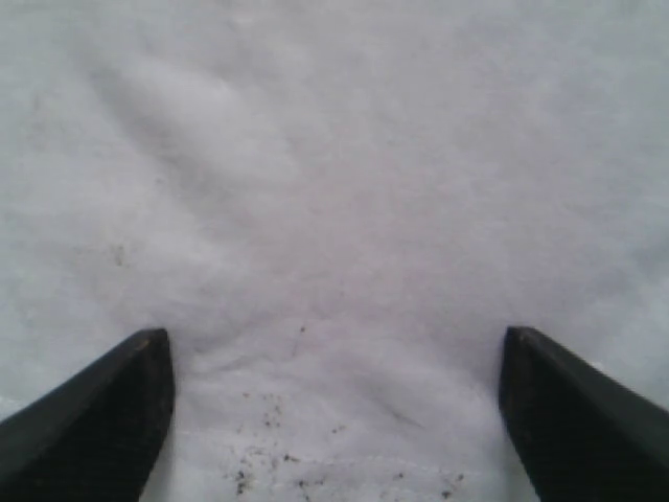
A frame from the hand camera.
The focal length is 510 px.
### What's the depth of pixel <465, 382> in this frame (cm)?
12.0 cm

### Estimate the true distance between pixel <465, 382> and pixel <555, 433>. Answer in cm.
2.7 cm

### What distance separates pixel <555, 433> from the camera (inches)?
3.7 in

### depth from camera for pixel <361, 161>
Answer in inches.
4.4 in

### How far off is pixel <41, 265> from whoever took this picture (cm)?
11.6 cm

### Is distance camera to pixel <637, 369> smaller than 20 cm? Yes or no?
yes

